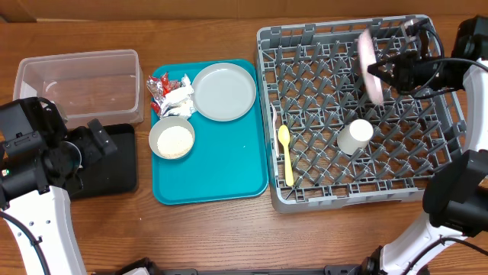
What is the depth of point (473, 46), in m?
0.561
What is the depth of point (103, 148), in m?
0.627
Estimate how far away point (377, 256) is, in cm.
70.3
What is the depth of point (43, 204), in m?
0.411
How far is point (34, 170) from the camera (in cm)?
42.2
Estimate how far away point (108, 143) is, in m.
0.627
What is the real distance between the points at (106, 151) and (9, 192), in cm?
22.1
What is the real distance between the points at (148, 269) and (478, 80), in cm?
66.7
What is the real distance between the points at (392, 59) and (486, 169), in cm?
31.9
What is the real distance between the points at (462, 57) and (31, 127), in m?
0.668
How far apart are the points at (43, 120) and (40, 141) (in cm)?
4.3
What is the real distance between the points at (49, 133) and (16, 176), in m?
0.105
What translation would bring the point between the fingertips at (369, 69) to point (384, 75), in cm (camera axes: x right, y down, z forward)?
2.9, 1.5, -1.0
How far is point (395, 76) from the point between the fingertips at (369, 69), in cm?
6.5
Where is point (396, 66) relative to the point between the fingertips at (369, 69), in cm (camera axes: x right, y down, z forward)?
3.4, 0.6, -5.6
